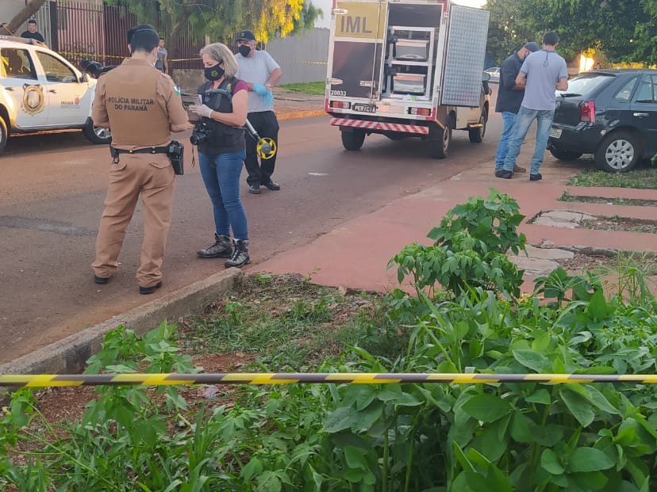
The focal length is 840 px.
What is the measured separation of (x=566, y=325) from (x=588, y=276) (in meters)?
0.66

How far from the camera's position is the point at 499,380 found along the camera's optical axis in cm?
227

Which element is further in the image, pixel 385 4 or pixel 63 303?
pixel 385 4

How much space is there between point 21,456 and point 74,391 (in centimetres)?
92

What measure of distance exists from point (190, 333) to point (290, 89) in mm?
28603

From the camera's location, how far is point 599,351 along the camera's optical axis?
285 cm

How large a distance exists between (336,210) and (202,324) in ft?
14.7

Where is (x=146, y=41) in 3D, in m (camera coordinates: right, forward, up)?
(-1.25, 5.74, 1.41)

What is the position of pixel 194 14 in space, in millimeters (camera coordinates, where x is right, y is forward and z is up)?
(-4299, 26689, 7406)

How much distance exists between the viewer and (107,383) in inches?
97.0

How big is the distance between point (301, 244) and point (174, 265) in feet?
4.32

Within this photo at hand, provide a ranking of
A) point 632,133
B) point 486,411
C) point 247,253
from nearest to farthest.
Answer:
point 486,411 < point 247,253 < point 632,133

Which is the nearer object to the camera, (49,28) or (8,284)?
(8,284)

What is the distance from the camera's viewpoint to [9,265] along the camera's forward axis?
6636mm

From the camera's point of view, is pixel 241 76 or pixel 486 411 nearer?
pixel 486 411

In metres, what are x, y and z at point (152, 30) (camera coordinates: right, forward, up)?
(-1.22, 5.82, 1.50)

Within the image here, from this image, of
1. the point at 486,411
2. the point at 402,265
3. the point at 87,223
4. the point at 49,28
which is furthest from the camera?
the point at 49,28

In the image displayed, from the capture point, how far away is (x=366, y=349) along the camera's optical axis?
4.20 m

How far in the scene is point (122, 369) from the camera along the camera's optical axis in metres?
2.85

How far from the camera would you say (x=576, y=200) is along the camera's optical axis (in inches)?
399

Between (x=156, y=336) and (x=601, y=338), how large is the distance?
1.53 meters

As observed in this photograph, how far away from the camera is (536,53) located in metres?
11.4

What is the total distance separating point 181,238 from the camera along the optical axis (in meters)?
7.86
